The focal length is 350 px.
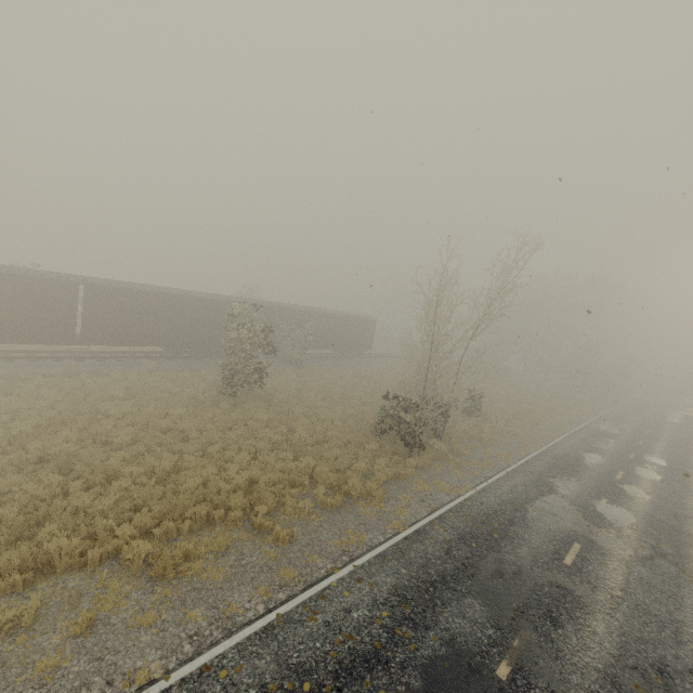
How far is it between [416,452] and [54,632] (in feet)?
45.0

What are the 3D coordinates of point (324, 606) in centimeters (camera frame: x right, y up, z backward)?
(-48, -566, -753)

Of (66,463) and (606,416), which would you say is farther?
(606,416)

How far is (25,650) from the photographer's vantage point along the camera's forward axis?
5.94 m

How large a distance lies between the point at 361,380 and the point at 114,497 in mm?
21207

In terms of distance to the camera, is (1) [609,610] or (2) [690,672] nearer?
(2) [690,672]

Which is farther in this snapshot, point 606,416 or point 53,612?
point 606,416

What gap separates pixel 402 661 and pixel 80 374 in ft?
69.7

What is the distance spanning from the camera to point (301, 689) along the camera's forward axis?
230 inches

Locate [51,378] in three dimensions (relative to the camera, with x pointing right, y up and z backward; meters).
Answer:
(-15.41, -1.67, -18.09)

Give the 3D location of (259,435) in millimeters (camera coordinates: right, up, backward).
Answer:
(-3919, -4016, -15578)

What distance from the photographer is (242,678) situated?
5891 millimetres

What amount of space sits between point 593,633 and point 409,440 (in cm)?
943

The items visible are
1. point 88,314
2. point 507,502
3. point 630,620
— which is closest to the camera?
point 630,620

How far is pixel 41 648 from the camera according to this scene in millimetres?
6016

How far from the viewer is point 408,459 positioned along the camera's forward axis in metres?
15.1

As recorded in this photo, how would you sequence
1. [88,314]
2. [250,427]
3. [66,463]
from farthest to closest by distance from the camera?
[88,314] → [250,427] → [66,463]

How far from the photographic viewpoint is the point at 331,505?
37.4ft

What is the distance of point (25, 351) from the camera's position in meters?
20.5

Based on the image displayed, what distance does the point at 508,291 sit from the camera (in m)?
17.3

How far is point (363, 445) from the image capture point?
16.8 meters
